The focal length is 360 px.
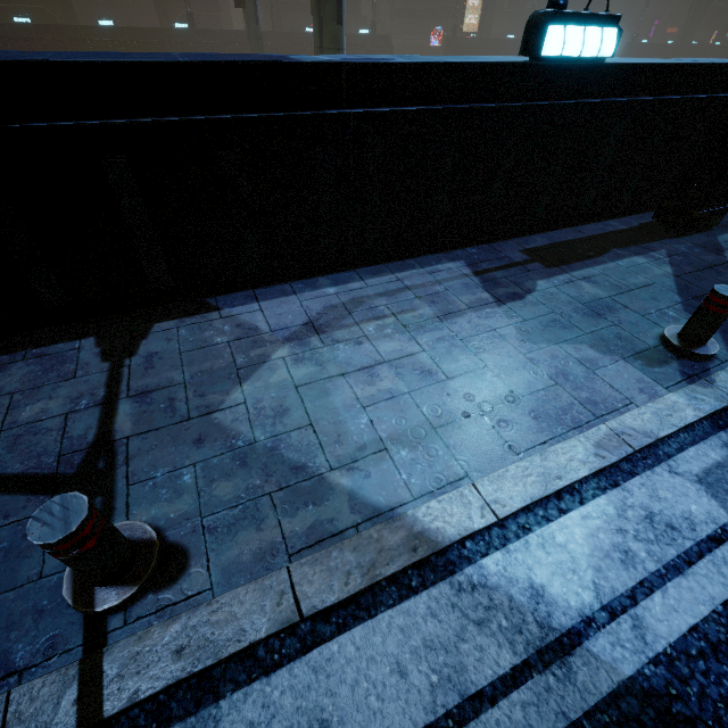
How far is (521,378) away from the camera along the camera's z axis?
10.5 feet

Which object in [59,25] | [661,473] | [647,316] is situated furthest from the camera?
[59,25]

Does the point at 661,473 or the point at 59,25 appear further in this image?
the point at 59,25

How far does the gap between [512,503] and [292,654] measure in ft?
4.89

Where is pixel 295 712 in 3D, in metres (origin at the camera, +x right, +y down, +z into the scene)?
(-0.30, 1.53, 1.60)

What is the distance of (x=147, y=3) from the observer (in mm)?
39656

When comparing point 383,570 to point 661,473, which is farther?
point 661,473

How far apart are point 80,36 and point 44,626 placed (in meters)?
45.2

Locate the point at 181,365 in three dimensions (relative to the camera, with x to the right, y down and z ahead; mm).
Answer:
(-1604, 15, 3197)

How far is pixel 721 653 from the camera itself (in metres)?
1.79

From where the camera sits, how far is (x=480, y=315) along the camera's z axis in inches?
153

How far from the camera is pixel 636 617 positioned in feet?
6.20

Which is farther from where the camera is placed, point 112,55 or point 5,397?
point 112,55

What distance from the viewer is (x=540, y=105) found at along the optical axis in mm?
4219

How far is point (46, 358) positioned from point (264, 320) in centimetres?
191

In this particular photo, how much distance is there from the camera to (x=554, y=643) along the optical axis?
180 cm

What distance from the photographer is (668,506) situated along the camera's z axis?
7.68 feet

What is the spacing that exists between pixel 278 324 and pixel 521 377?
2.36m

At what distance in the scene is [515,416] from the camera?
286 centimetres

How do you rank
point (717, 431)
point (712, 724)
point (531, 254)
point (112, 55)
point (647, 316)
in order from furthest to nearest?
point (531, 254) > point (647, 316) > point (112, 55) > point (717, 431) > point (712, 724)

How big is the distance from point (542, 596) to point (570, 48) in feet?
17.6

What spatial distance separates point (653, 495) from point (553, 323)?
190 centimetres

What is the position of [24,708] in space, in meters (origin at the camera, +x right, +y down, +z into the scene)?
(-1.46, 1.48, 1.57)
